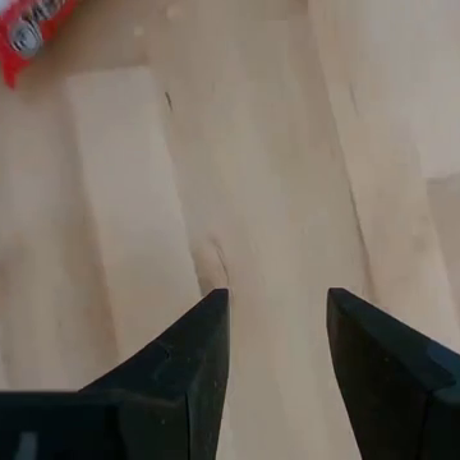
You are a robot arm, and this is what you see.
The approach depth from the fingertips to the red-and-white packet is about 10 cm.
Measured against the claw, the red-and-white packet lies left.
